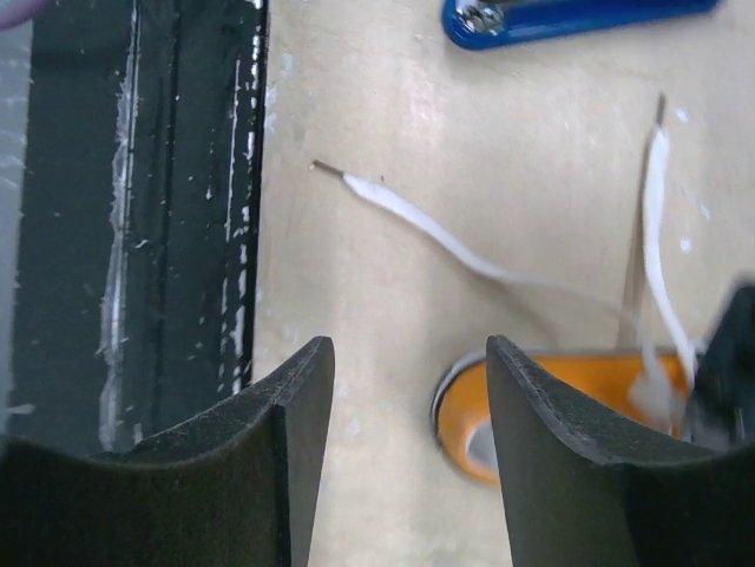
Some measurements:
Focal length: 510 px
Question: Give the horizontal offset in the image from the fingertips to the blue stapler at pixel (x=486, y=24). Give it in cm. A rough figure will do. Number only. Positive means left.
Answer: -4

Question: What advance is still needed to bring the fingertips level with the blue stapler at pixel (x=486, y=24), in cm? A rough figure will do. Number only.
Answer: 19

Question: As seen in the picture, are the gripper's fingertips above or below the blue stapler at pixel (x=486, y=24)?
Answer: below

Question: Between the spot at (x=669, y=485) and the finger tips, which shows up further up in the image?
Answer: the finger tips

